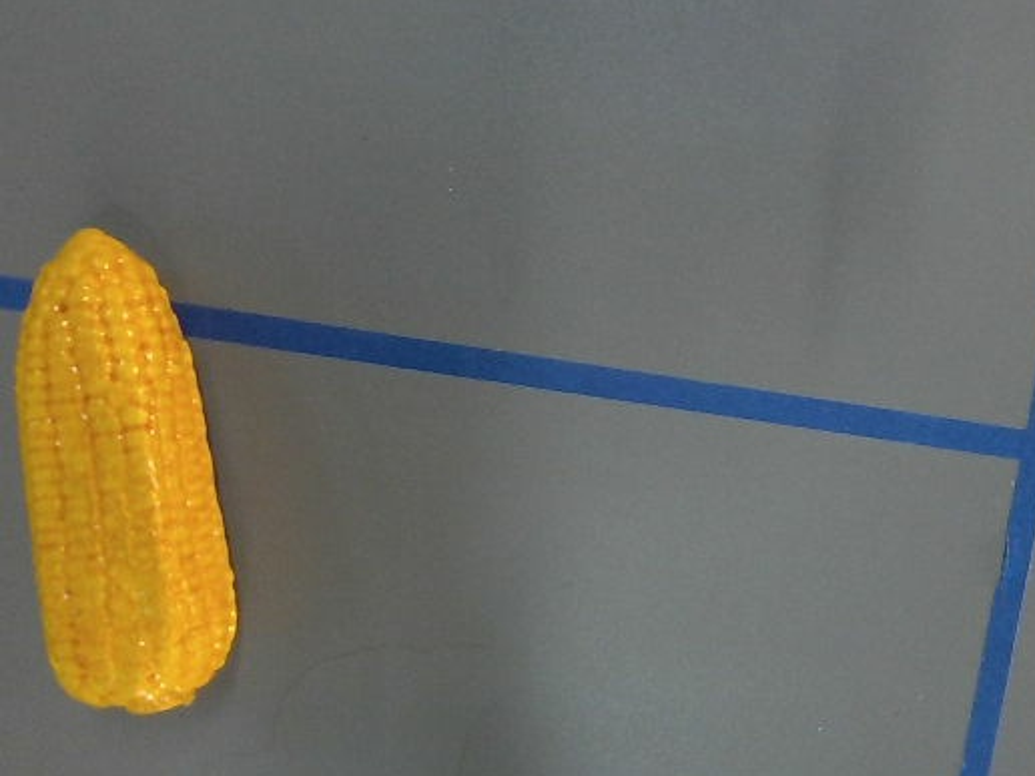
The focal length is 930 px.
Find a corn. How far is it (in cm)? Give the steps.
Pixel: (117, 470)
Endpoints: (84, 229), (153, 710)
Apparent size = sqrt((153 - 84)^2 + (710 - 229)^2) = 486 px
Actual size: about 13.4 cm
Distance = focal length * actual size / apparent size = 930 * 13.4 / 486 = 25.6 cm
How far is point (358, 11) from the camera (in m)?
0.28
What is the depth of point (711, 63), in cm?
28.3
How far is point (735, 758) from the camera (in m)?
0.30
